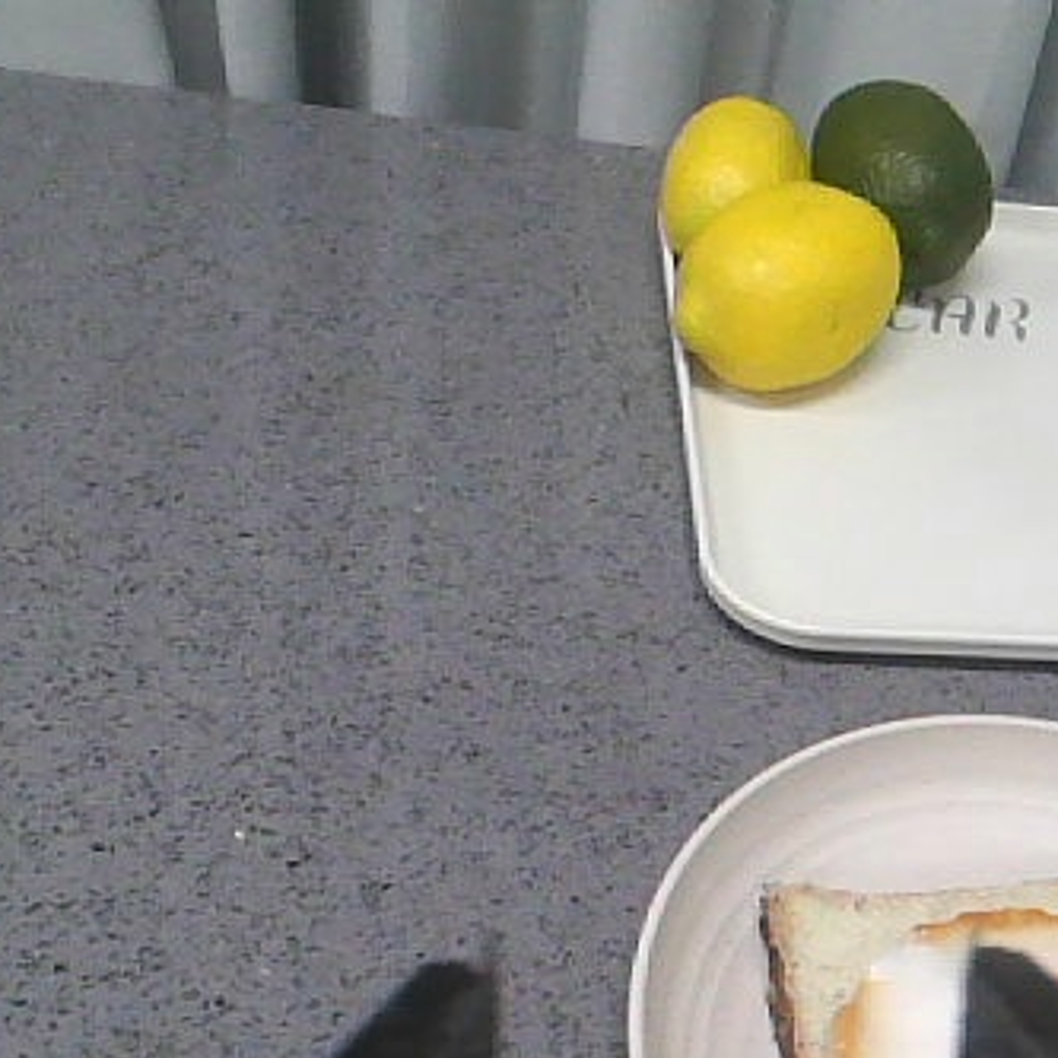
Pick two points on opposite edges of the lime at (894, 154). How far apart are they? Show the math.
Actual size ≈ 7.4 cm
Edges: (845, 94), (972, 248)
Apparent size = √((972 − 845)² + (248 − 94)²) = 200 px
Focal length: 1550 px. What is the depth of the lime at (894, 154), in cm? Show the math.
Depth = focal length × actual size / apparent size = 1550 × 7.4 / 200 = 57.4 cm
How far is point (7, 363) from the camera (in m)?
0.490
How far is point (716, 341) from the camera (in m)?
0.511
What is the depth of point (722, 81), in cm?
66.4
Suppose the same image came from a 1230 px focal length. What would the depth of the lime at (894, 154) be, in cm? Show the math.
Depth = focal length × actual size / apparent size = 1230 × 7.4 / 200 = 45.5 cm
